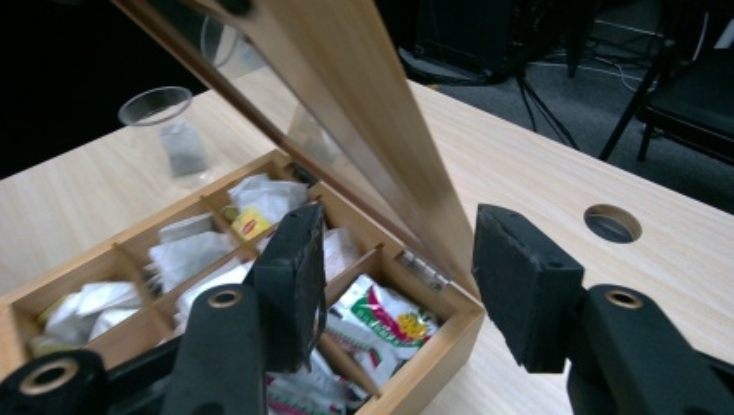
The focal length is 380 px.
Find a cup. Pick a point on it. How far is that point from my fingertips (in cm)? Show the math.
Where the fingertips would meet: pixel (396, 229), depth ≈ 11.2 cm
Cup: pixel (154, 109), depth ≈ 39.2 cm
Ahead = object depth − fingertip depth = 39.2 − 11.2 = 28.0 cm
Right of the fingertips ≈ -23.1 cm
Down from the fingertips ≈ -10.9 cm
Total distance = √(ahead² + right² + down²) = √(28.0² + (-23.1)² + (-10.9)²) = 37.9 cm
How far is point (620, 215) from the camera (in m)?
0.37
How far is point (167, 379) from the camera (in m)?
0.06
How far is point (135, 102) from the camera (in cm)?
38.3
